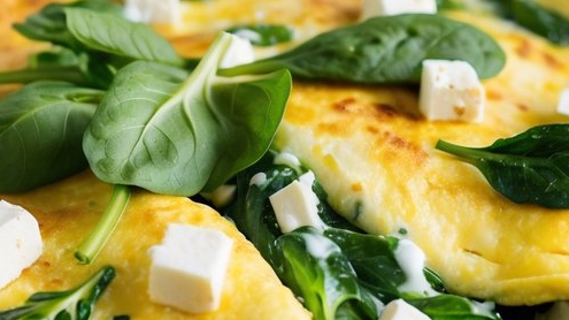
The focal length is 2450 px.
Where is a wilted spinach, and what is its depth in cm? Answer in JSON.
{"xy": [386, 52], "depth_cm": 58.5}
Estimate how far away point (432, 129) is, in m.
0.581
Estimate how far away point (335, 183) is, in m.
0.567
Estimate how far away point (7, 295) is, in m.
0.532
